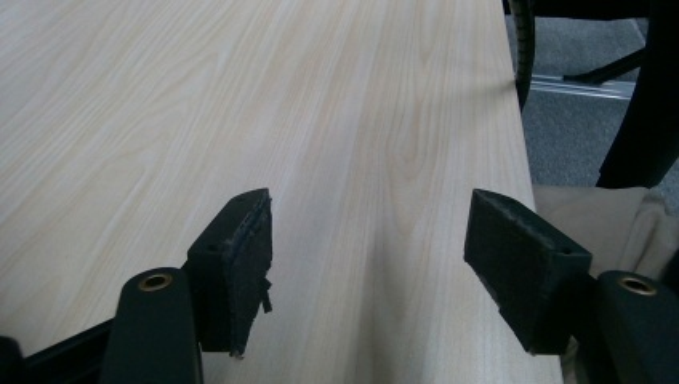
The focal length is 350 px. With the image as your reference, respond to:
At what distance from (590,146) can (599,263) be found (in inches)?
39.13

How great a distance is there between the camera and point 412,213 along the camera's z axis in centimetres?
18.7

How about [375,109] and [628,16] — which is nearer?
[375,109]

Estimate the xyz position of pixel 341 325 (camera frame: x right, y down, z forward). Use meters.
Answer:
(0.002, 0.060, 0.154)

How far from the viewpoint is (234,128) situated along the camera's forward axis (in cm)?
23.1

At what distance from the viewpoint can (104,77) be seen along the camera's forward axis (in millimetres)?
268

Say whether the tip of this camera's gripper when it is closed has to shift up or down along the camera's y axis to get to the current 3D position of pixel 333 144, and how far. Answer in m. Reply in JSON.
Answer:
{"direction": "up", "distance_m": 0.036}

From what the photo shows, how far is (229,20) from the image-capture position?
31.6cm

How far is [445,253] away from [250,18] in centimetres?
27.3

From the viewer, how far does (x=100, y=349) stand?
62mm

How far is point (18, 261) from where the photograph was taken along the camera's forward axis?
0.177 m

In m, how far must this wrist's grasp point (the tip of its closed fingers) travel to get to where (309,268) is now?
0.071

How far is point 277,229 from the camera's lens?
18.4cm

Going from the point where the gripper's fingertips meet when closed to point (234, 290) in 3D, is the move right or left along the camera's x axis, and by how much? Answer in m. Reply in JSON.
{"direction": "left", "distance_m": 0.032}

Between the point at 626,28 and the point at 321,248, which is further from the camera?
the point at 626,28

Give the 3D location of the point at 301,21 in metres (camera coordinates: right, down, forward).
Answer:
(-0.032, -0.152, 0.310)

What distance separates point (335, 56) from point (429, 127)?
0.103 metres

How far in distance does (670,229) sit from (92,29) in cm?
51.9

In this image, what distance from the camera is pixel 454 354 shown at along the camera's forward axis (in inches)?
5.73

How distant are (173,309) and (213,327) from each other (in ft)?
0.050

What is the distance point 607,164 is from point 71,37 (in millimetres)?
582

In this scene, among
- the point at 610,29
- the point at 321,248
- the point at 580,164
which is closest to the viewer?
the point at 321,248

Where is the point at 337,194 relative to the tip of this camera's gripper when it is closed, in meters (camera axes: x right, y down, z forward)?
(-0.011, -0.005, 0.084)

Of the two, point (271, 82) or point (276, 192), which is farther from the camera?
point (271, 82)

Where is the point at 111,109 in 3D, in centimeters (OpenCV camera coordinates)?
(-16.2, -5.8, 24.6)

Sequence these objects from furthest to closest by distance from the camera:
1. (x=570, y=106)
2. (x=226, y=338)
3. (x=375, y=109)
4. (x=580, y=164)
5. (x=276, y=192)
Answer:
(x=570, y=106) → (x=580, y=164) → (x=375, y=109) → (x=276, y=192) → (x=226, y=338)

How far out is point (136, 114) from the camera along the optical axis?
242 mm
